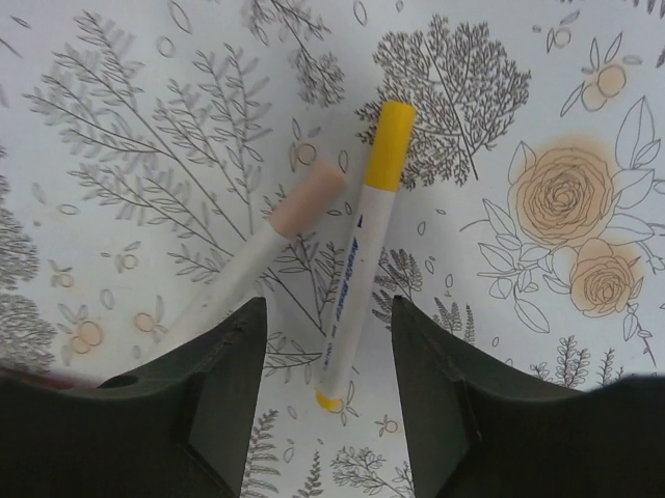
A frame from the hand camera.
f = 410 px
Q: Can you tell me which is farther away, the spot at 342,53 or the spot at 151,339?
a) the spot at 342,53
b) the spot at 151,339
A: b
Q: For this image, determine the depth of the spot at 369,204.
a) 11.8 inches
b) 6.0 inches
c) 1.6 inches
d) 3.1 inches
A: b
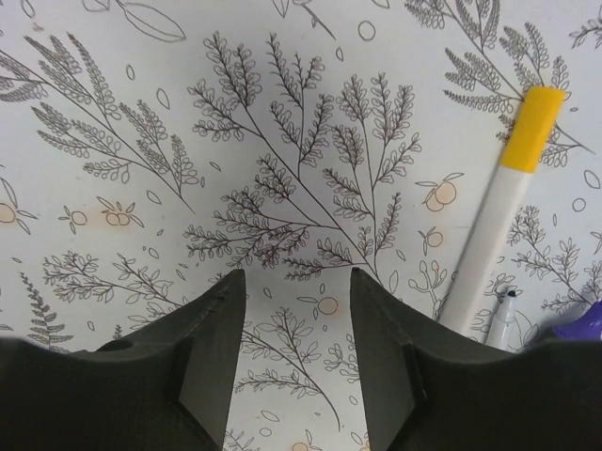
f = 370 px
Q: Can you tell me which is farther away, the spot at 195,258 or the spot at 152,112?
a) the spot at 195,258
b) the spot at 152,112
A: a
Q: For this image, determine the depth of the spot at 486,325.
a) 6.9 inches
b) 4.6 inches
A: a
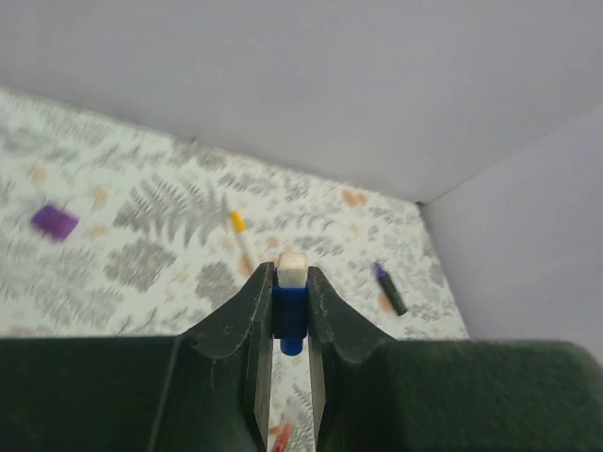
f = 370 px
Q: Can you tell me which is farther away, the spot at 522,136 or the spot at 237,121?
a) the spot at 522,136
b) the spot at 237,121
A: a
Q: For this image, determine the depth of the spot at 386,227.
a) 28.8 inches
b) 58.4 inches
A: a
